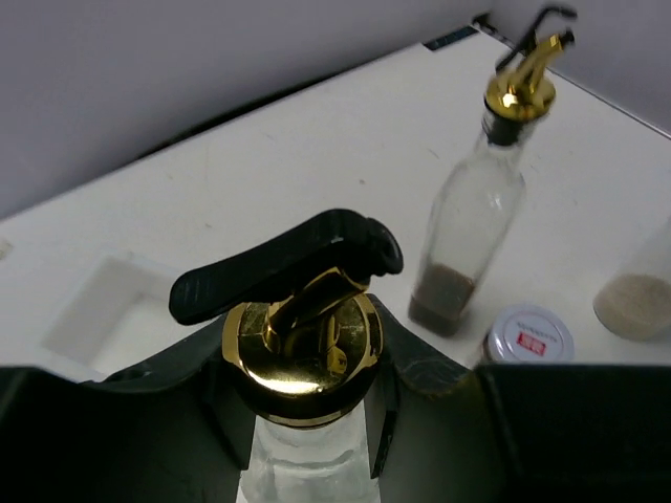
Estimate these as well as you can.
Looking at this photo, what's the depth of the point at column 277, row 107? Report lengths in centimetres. 64.2 centimetres
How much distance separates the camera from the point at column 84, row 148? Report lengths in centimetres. 56.8 centimetres
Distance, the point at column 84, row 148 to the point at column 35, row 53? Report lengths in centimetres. 13.3 centimetres
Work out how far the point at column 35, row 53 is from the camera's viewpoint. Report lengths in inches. 18.1 inches
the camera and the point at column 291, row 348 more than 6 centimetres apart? Yes
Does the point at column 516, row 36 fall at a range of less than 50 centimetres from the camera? No
